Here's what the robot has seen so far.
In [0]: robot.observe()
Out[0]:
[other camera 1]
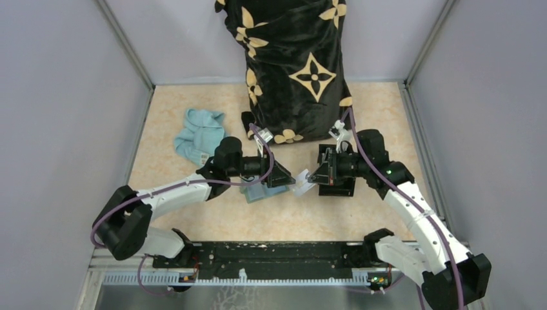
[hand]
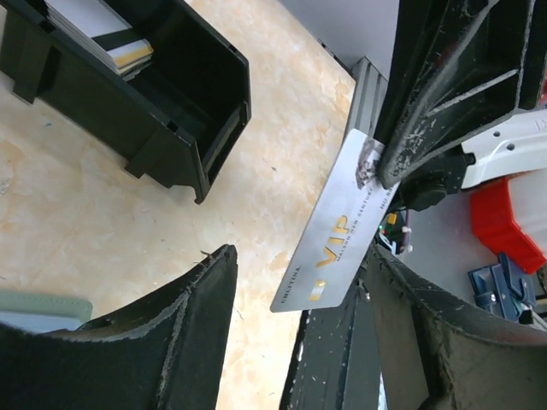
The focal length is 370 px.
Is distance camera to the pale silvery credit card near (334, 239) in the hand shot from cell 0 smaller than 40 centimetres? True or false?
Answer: True
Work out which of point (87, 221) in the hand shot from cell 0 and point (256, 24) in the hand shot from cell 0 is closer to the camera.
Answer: Point (87, 221) in the hand shot from cell 0
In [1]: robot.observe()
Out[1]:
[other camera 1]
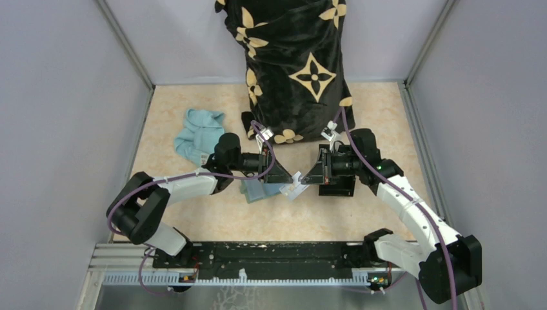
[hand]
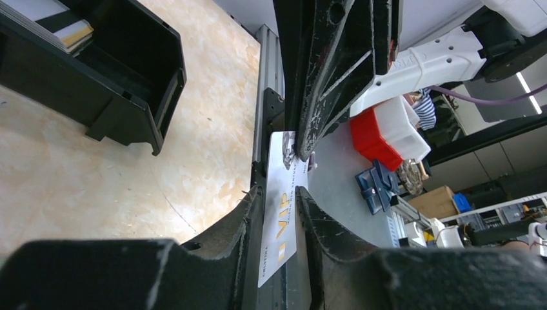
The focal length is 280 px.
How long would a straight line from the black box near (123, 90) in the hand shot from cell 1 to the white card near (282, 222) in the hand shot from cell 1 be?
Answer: 17 centimetres
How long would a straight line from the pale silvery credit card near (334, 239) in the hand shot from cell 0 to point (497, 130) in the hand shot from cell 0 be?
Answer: 30 centimetres
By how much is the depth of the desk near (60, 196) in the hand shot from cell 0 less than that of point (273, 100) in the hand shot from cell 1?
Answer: 26 centimetres
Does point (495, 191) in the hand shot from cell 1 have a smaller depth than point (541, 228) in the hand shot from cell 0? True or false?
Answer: False
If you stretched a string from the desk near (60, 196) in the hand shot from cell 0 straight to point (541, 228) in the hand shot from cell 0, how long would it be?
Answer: 72 centimetres
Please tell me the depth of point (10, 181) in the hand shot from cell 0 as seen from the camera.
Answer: 26 centimetres
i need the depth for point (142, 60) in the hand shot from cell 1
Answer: 32 centimetres
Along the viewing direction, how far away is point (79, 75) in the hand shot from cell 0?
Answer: 25 centimetres
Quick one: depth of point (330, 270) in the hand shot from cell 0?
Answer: 17 centimetres
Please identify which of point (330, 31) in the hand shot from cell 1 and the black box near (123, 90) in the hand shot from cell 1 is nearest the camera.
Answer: Point (330, 31) in the hand shot from cell 1
